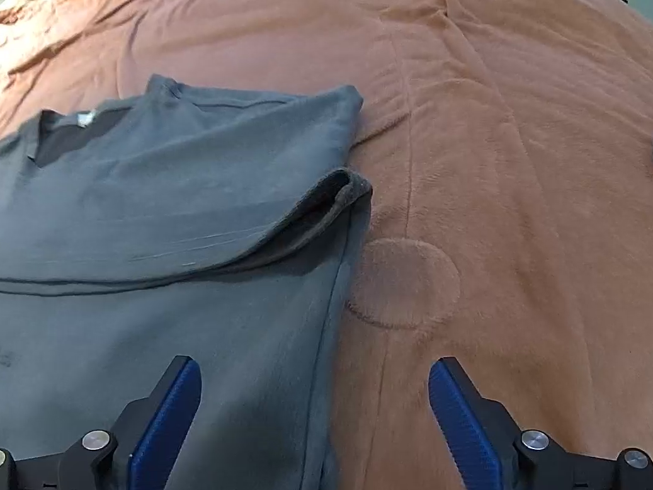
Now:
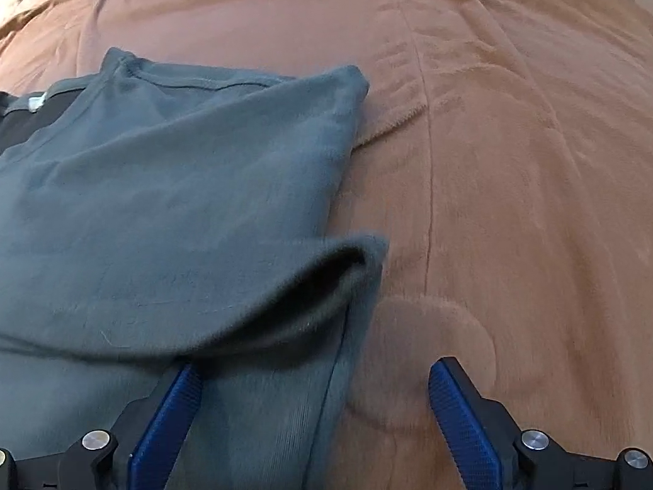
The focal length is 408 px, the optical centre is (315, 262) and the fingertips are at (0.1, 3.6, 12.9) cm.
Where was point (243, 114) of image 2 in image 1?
[269, 123]
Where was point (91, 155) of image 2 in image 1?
[148, 155]
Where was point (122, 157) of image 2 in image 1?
[175, 156]
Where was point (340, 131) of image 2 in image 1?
[343, 132]
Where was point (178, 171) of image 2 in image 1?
[222, 163]
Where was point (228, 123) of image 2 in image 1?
[259, 129]
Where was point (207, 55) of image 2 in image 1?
[233, 82]
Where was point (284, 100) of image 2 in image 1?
[299, 112]
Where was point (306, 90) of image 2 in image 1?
[315, 104]
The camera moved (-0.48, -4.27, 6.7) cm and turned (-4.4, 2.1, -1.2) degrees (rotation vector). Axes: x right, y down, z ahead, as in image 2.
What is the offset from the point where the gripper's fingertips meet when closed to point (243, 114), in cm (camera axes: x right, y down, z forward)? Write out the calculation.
Match in image 1: (269, 123)
Lens distortion: small
Corrected for the turn = (269, 123) rotated by (4.4, -2.1, 1.2) degrees = (256, 85)
Shift in y = 85 - 114 = -29 px
Pixels from centre = 85 - 262 = -177 px
Depth = (focal length * move down - pixels from centre * move ahead) / shift = (408 * (-4.27) - (-177) * 6.7) / (-29) = (-1742.16 - (-1185.9)) / (-29) = -556.26 / (-29) = 19.2 cm
Right of the camera ≈ -3.6 cm
Down from the camera ≈ -7.4 cm
Offset = (right, down, depth) - fingertips = (-3.6, -7.4, 19.2) - (0.1, 3.6, 12.9) = (-3.7, -11.0, 6.3) cm
Is that point where the fingertips would close? no
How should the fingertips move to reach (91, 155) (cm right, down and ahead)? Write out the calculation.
Match in image 1: (148, 155)
Lens distortion: too large to triangulate
Estimated depth ≈ 18.9 cm
Right of the camera ≈ -12.0 cm
Down from the camera ≈ -5.8 cm
Offset = (right, down, depth) - fingertips = (-12.0, -5.8, 18.9) - (0.1, 3.6, 12.9) = (-12.1, -9.4, 6.0) cm
Is that point where the fingertips would close? no
